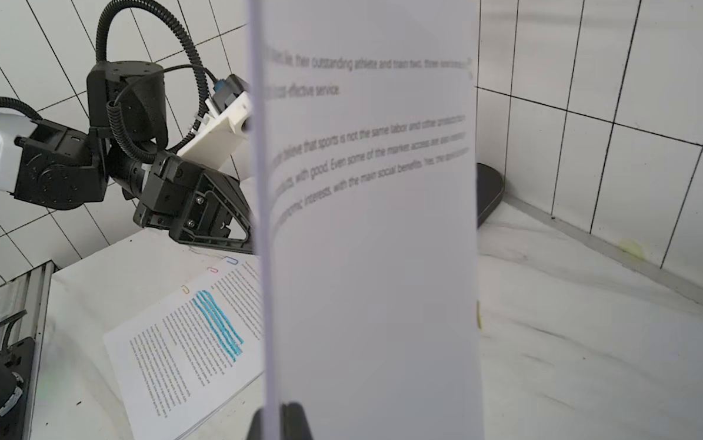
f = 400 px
- Which one's further back, the spot at (81, 340) or the spot at (281, 371)?
- the spot at (81, 340)
- Does the camera see the spot at (46, 313) at a greater distance than the spot at (372, 136)?
- yes
- Distance of the spot at (159, 422) from the lens? (Unit: meters) A rough figure will do.
- about 0.43 meters
